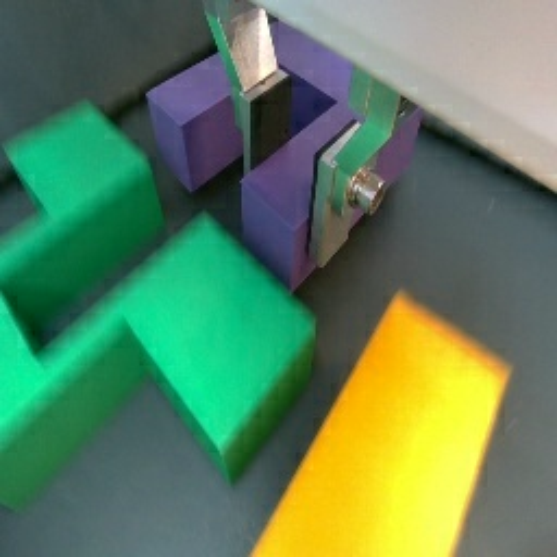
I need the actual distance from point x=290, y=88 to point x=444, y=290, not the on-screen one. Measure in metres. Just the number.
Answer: 0.101
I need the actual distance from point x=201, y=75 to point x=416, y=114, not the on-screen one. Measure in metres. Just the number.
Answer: 0.117
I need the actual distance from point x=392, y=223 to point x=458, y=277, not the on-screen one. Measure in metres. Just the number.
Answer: 0.039
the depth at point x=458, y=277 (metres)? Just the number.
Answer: 0.166
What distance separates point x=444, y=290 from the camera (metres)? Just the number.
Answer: 0.162
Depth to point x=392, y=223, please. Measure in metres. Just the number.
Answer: 0.184
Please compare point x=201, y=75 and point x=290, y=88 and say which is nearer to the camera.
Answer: point x=290, y=88
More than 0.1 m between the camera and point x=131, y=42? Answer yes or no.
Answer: Yes
